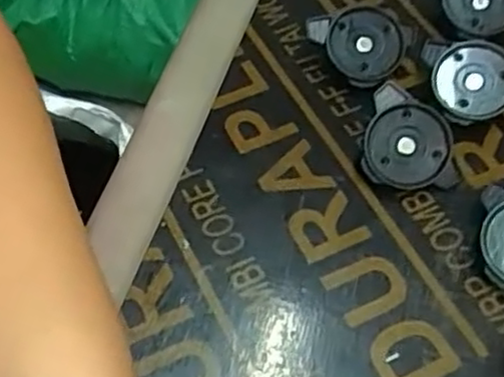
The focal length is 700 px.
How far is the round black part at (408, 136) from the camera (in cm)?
36.2
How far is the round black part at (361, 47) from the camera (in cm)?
40.0
